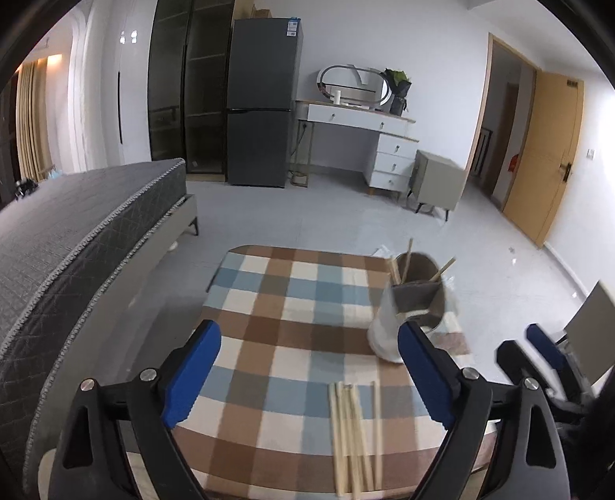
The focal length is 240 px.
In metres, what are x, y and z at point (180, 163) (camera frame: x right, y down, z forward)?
(-0.594, -0.413, 0.985)

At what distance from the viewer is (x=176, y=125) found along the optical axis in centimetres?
165.3

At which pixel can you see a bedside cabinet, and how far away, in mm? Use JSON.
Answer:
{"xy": [439, 185], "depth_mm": 1637}

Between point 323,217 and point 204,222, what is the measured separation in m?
0.760

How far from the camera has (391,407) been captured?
0.322 metres

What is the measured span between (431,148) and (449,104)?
1.718 feet

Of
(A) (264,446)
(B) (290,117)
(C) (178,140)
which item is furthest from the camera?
(C) (178,140)

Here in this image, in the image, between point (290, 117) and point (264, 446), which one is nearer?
point (264, 446)

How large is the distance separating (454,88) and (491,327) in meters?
2.146

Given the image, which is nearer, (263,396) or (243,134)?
(263,396)

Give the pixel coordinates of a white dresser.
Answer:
(372, 145)

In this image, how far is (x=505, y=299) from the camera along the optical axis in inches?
41.99

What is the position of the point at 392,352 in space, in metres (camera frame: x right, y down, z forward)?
(0.147, 0.175, 0.375)

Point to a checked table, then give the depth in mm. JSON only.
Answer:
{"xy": [293, 307], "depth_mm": 490}

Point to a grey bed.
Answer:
(72, 244)

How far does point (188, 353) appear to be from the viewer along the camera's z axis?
0.080m

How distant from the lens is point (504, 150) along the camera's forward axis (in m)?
2.706

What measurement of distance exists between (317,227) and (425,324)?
114.9 centimetres

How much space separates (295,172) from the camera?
218.6 cm

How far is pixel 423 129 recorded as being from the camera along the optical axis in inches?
76.09

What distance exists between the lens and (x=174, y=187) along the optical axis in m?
0.971

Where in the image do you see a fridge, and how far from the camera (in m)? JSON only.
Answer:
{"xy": [261, 102], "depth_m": 1.490}
